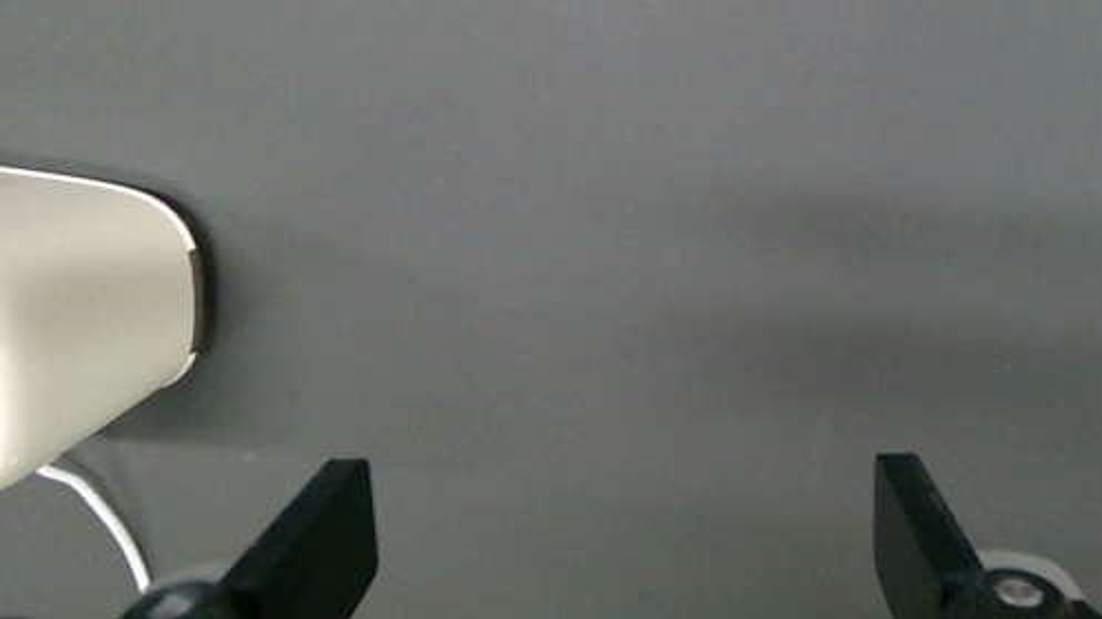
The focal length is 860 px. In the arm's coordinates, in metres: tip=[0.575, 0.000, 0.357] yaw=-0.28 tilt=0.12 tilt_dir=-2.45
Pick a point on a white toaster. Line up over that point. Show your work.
White toaster: pixel (56, 347)
Where the gripper would land: (704, 178)
Offset right in the image: about -0.317 m
Offset up in the image: about -0.058 m
Image right, in the arm's axes = (cos(yaw), sin(yaw)) = (cos(-0.28), sin(-0.28)) = (0.961, -0.276)
Image up, in the arm's axes = (-sin(yaw), cos(yaw)) = (0.276, 0.961)
Move = offset right * image right + offset up * image up = -0.317 * (0.961, -0.276) + (-0.058) * (0.276, 0.961) = (-0.321, 0.032) m
Goal = tip + move = (0.575, 0.000) + (-0.321, 0.032) = (0.254, 0.032) m
Distance to move = sqrt((-0.321)^2 + 0.032^2) = 0.323 m
Lined up before moving (within 0.02 m)? 0.323 >= 0.02, so no
